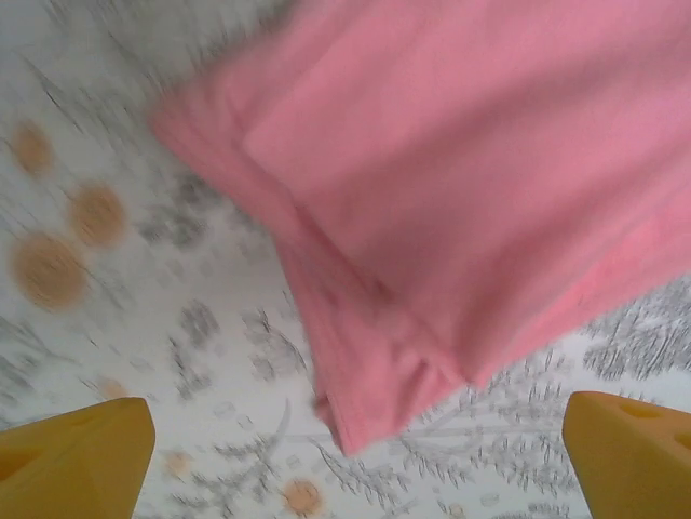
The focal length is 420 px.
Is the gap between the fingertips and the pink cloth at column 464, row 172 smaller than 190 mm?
yes
